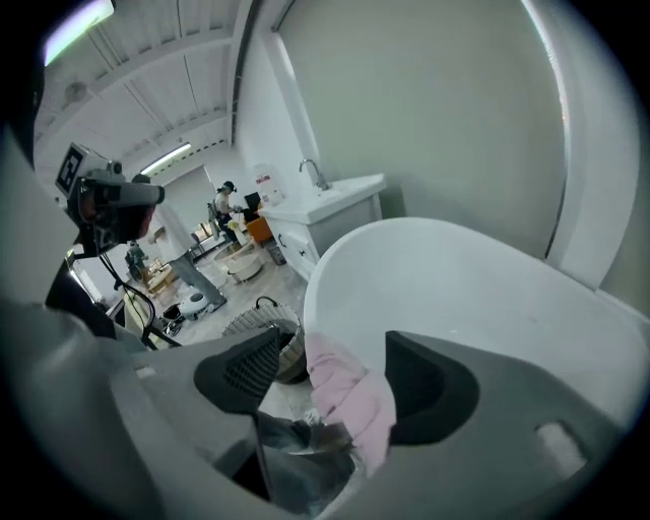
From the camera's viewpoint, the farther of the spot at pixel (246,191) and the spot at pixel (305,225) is the spot at pixel (246,191).
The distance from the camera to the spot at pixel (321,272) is 444 mm.
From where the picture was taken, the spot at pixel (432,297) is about 572 mm away.
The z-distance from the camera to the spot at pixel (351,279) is 506 mm.
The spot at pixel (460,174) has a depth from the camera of 535 mm.
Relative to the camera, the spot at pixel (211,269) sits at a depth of 2971 mm.
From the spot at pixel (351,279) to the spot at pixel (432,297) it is 385 mm.
